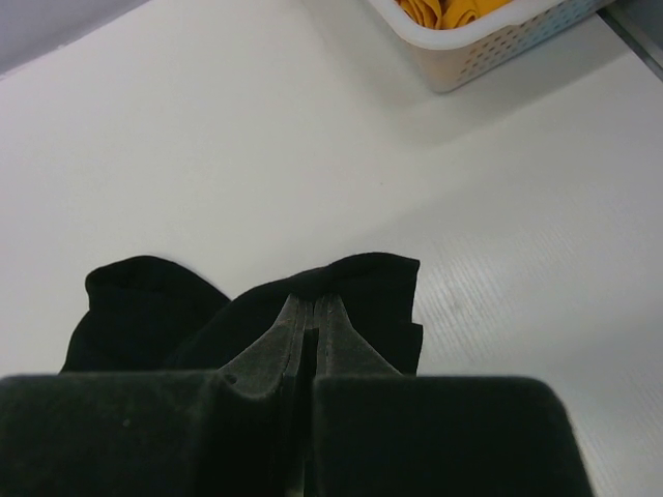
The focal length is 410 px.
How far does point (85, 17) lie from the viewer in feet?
1.576

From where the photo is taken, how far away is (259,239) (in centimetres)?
35.7

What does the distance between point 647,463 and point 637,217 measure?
0.168 m

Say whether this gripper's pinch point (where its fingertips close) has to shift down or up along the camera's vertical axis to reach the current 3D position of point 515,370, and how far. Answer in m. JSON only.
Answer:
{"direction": "down", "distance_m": 0.065}

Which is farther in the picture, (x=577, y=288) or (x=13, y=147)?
(x=13, y=147)

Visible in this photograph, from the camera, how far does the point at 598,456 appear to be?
26.1cm

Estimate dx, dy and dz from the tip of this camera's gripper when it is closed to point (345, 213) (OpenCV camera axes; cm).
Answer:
(1.6, -5.1, 20.0)

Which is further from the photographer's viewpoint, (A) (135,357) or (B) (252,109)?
(B) (252,109)

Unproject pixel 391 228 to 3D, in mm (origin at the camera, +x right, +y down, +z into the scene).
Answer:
(47, -18, 337)

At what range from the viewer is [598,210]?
12.14 inches

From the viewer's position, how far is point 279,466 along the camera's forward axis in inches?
2.40

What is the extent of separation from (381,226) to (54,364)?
1.035 feet

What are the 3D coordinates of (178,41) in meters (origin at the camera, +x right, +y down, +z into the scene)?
(-0.175, -0.235, 0.453)

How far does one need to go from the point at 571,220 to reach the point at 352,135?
19.4 centimetres

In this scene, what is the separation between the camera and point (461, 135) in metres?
0.350

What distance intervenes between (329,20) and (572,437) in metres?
0.465

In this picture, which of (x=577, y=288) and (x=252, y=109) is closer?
(x=577, y=288)

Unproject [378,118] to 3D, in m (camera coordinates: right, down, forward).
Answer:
(0.040, -0.121, 0.371)

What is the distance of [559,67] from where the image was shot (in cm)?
35.2

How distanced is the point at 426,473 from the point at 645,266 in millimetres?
340

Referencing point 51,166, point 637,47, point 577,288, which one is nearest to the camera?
point 577,288

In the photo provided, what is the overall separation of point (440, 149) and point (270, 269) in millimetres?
179

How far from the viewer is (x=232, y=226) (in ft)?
1.203

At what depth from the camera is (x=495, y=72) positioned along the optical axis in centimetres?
36.2

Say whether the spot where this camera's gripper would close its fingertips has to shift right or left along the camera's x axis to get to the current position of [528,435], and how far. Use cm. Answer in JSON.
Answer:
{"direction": "right", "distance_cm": 2.1}

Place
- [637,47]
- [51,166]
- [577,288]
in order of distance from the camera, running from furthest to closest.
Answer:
1. [51,166]
2. [637,47]
3. [577,288]

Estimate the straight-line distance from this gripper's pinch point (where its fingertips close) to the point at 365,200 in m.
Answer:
0.212
